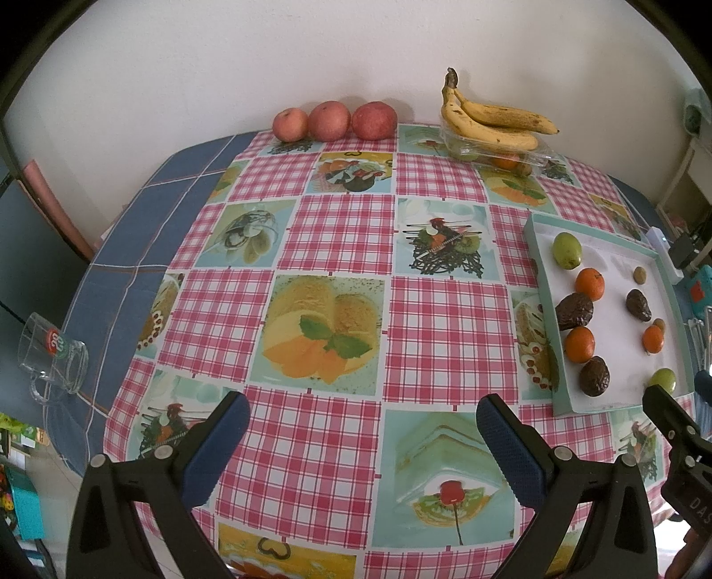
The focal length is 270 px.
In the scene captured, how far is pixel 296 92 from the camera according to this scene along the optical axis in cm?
39.8

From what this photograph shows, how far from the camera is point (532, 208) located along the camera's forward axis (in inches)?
11.84

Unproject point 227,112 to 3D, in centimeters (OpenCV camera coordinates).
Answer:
(-29.4, -44.1, 42.8)

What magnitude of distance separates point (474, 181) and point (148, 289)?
1.545ft

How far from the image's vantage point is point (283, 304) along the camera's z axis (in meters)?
0.260

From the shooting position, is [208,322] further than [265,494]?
Yes

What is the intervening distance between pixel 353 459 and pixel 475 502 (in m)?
0.106

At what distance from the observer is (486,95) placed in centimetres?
34.7

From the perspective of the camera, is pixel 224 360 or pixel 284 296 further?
pixel 284 296

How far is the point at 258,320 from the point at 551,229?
0.357 m

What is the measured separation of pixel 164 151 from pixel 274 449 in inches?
30.11

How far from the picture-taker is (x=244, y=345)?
0.242 m

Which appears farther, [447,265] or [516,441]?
[447,265]

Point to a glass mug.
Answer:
(51, 356)

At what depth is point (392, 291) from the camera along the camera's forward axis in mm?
260

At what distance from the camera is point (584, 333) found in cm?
19.2

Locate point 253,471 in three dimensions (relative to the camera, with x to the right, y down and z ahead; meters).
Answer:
(-0.088, 0.131, 0.187)

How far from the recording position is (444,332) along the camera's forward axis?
0.238 metres
